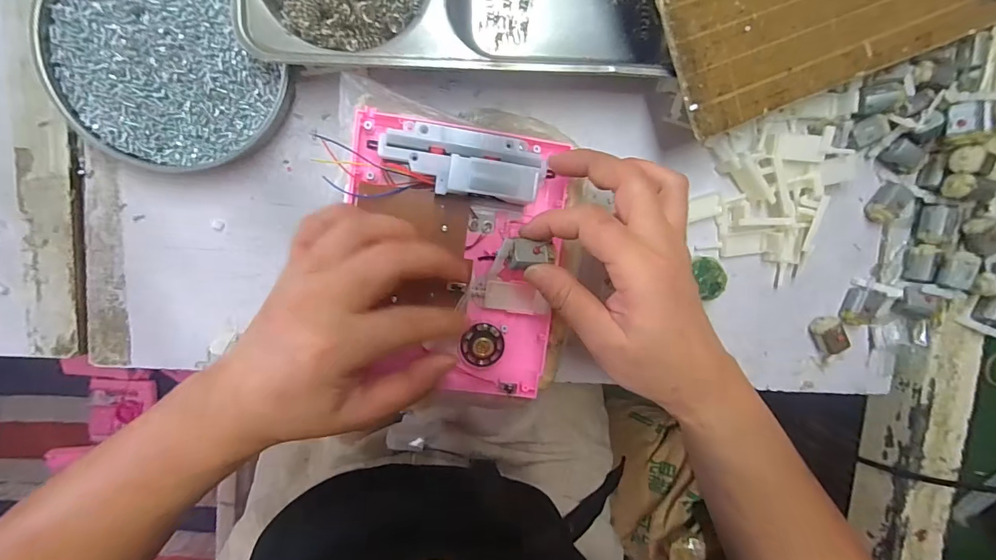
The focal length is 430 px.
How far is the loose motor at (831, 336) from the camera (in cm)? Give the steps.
Edges: (821, 316), (835, 355)
Actual span ≈ 3.2 cm
Span in pixels = sqrt((835 - 821)^2 + (355 - 316)^2) = 41 px
Distance from the camera = focal length * actual span / span in pixels = 430 * 3.2 / 41 = 33.6 cm
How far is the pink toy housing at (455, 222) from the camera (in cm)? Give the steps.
Edges: (463, 125), (463, 393)
Actual span ≈ 16.2 cm
Span in pixels = 393 - 125 = 268 px
Distance from the camera = focal length * actual span / span in pixels = 430 * 16.2 / 268 = 26.0 cm
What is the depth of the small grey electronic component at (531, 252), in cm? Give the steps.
Edges: (508, 256), (554, 256)
Actual span ≈ 2.6 cm
Span in pixels = 554 - 508 = 46 px
Distance from the camera = focal length * actual span / span in pixels = 430 * 2.6 / 46 = 24.3 cm
